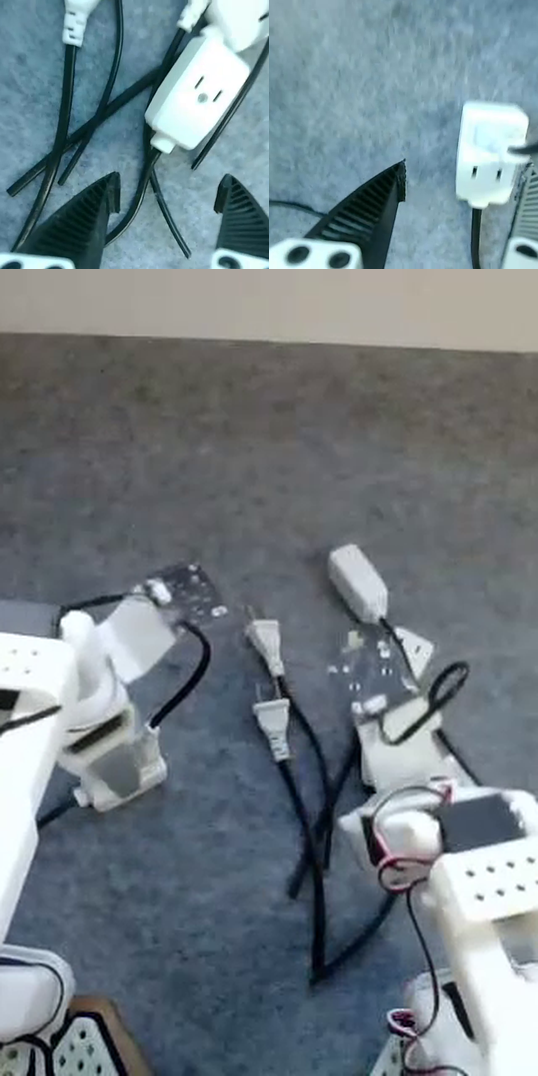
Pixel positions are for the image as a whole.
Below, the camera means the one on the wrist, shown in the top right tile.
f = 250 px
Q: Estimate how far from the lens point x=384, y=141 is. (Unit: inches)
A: 6.0 inches from the camera.
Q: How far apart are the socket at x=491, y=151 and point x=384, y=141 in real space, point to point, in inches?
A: They're about 2.5 inches apart.
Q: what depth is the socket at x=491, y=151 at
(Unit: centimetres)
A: Maybe 11.6 centimetres.
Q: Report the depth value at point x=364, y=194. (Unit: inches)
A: Maybe 4.2 inches.
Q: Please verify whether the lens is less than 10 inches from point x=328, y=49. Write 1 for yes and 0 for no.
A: 1
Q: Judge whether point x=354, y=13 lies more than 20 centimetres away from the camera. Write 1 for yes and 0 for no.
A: 0
